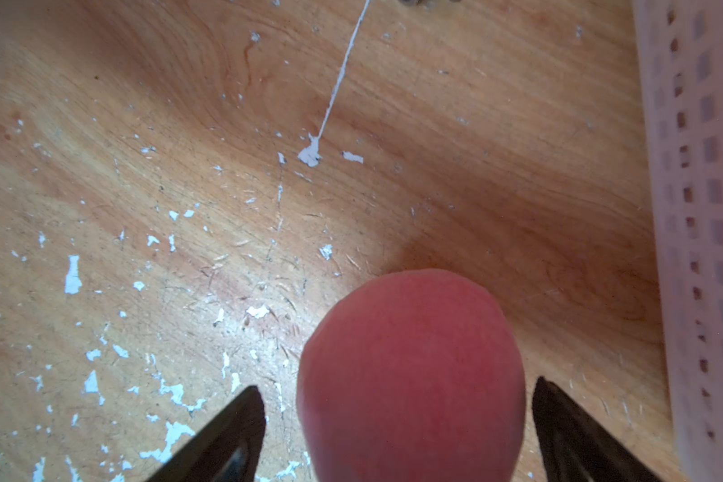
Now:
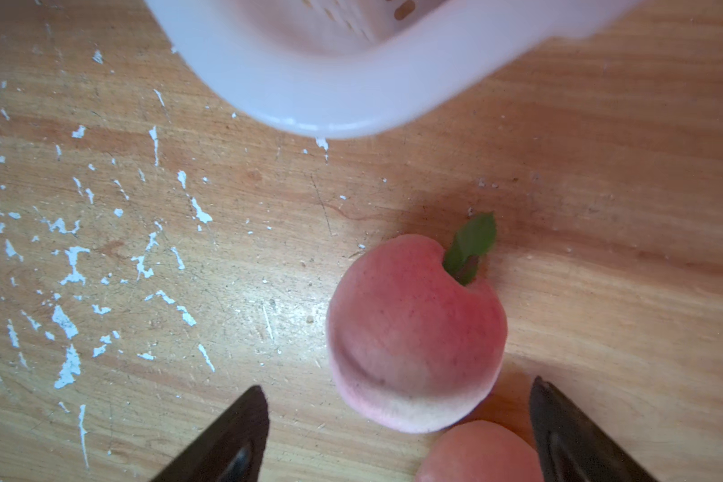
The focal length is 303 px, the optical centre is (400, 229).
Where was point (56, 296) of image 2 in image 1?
[119, 457]
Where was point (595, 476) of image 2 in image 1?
on the gripper
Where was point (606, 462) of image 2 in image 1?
on the gripper
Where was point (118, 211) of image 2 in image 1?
hidden
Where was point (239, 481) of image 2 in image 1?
on the gripper
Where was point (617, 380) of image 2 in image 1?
out of view
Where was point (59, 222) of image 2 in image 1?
[170, 381]
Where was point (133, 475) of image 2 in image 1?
out of view
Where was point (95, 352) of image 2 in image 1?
out of view
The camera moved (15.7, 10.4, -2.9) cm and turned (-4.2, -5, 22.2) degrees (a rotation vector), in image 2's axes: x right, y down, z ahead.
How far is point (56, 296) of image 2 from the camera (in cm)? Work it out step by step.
In image 1: (119, 457)
Lens distortion: small, but non-square pixels can throw off triangulation
Estimated depth ≈ 21.2 cm
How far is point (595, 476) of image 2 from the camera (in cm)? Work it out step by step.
In image 1: it moves with the camera, so can't triangulate
Estimated depth ≈ 6.5 cm
